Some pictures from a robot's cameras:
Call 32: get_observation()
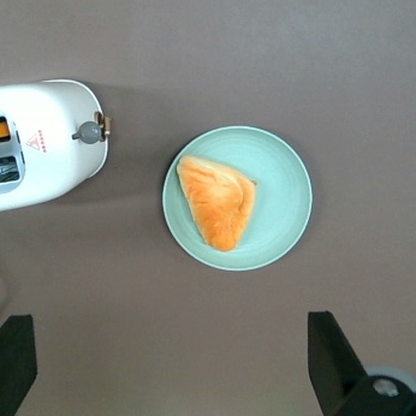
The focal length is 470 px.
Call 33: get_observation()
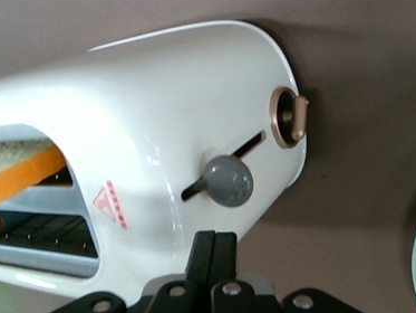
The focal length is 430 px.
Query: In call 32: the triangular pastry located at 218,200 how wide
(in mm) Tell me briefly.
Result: Probably around 101 mm.
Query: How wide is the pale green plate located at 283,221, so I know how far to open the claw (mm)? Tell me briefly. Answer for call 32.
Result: 203 mm or so.
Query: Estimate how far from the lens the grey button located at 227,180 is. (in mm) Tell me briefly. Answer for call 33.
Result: Estimated at 187 mm.
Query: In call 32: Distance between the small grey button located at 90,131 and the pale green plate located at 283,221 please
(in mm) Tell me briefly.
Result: 296 mm
